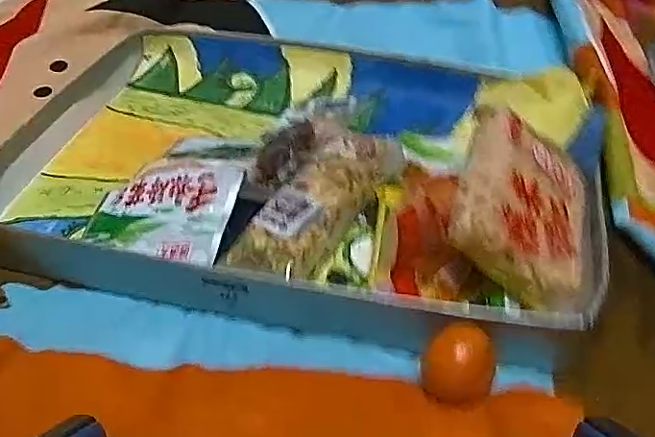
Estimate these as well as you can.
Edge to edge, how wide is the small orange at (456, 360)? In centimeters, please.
about 3.1 cm
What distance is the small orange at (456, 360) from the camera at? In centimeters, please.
about 29.2 cm
